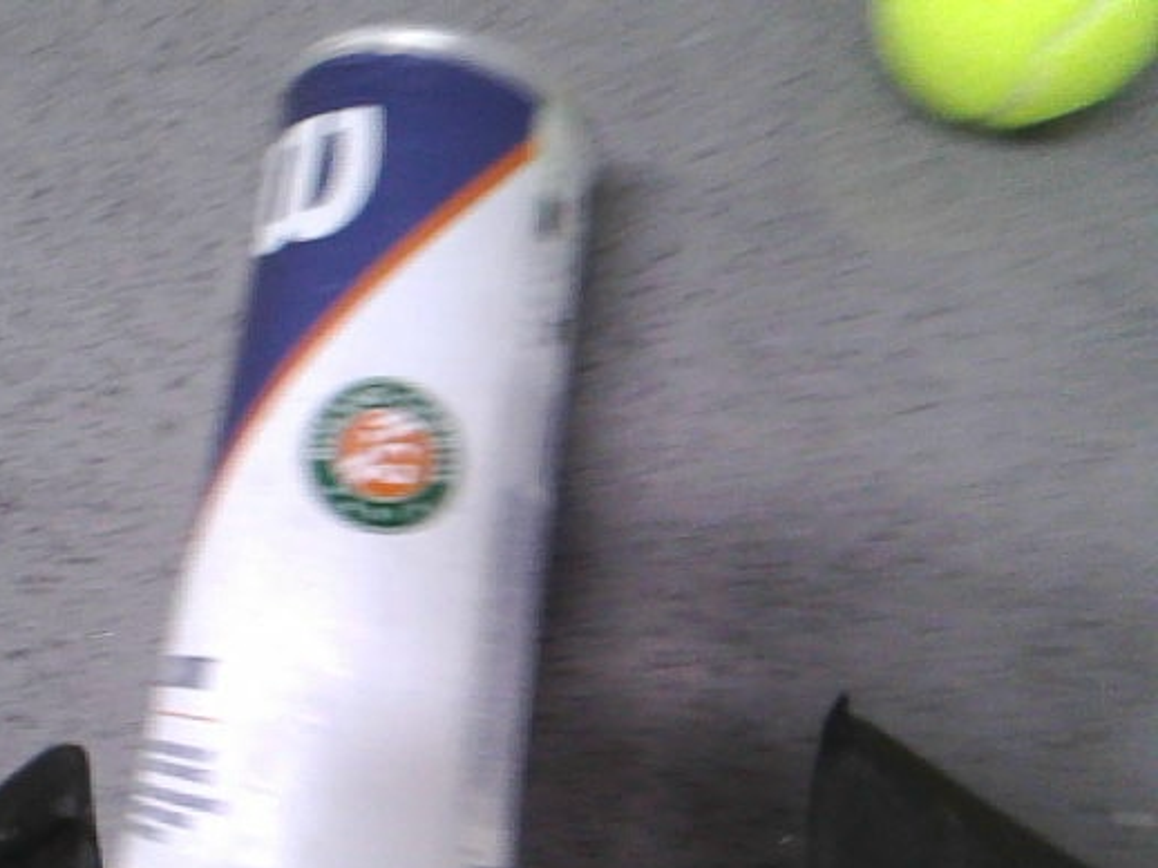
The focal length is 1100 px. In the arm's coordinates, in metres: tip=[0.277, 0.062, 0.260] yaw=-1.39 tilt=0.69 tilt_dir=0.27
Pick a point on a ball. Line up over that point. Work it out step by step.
Ball: at (1002, 65)
Where the gripper would land: (503, 845)
Offset right in the image ≈ 0.125 m
Offset up in the image ≈ 0.175 m
Image right, in the arm's axes = (cos(yaw), sin(yaw)) = (cos(-1.39), sin(-1.39)) = (0.180, -0.984)
Image up, in the arm's axes = (-sin(yaw), cos(yaw)) = (0.984, 0.180)
Move = offset right · image right + offset up · image up = 0.125 · (0.180, -0.984) + 0.175 · (0.984, 0.180) = (0.195, -0.091) m
New position = tip + move = (0.277, 0.062) + (0.195, -0.091) = (0.472, -0.029) m
Distance to move = √(0.195² + (-0.091)²) = 0.215 m
Already lined up (within 0.02 m)? 0.215 ≥ 0.02, so no
